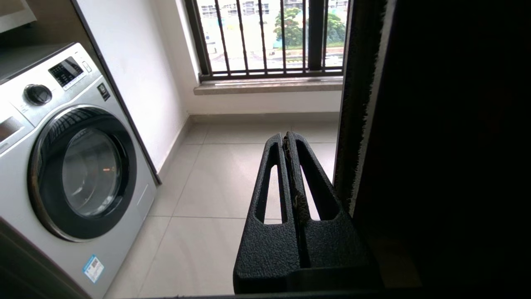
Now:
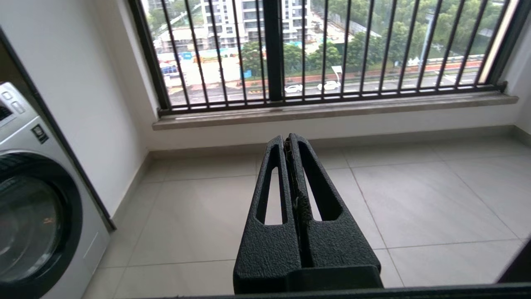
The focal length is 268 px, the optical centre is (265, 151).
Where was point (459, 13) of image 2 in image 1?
out of view
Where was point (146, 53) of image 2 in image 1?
[191, 18]
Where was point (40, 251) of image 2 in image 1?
[105, 194]
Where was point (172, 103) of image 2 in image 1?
[213, 69]
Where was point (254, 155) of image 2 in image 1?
[288, 124]
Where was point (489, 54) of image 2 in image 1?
out of view
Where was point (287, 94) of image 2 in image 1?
[326, 64]
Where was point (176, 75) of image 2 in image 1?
[219, 41]
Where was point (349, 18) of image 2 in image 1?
out of view
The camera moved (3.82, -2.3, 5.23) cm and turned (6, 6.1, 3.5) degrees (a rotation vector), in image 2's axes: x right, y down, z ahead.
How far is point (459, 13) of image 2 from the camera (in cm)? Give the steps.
Same point in image 1: out of view, so can't triangulate
Estimated depth ≈ 149.4 cm
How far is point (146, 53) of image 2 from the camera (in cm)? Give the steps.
Same point in image 1: (191, 18)
Lens distortion: small
With the camera's turn undone = (191, 18) rotated by (-6, -6.1, -3.5) degrees = (156, 53)
Disparity in x = 156 - 146 = 10 px
Pixels from centre = 156 - 265 = -109 px
Depth = (focal length * move right - pixels from centre * move ahead) / disparity = (268 * 3.82 - (-109) * 5.23) / 10 = (1023.76 - (-570.07)) / 10 = 1593.83 / 10 = 159.4 cm
